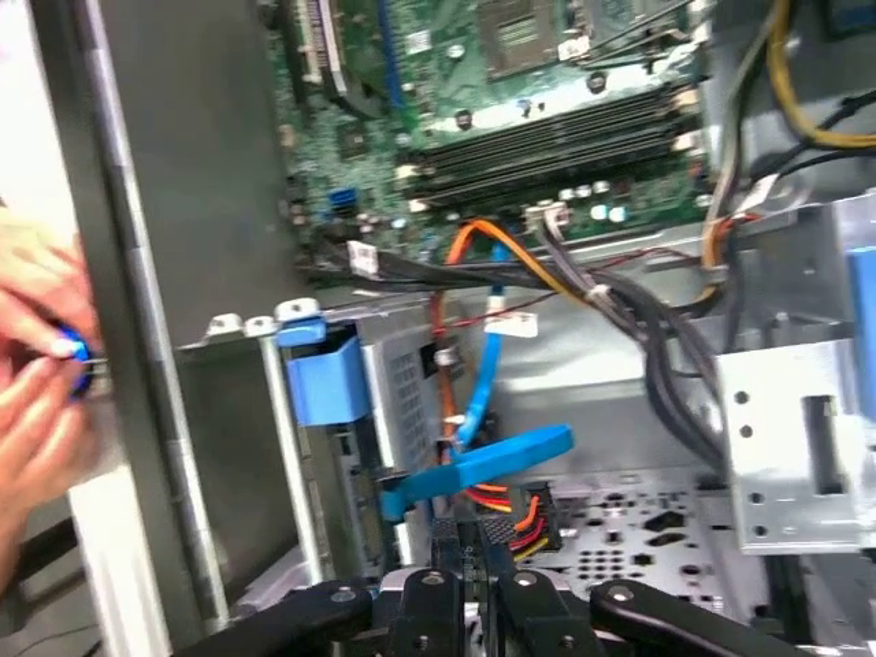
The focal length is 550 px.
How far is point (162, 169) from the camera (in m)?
0.230
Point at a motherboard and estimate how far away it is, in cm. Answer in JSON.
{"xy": [433, 115], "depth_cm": 32.1}
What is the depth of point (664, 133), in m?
0.275
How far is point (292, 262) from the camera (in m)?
0.339
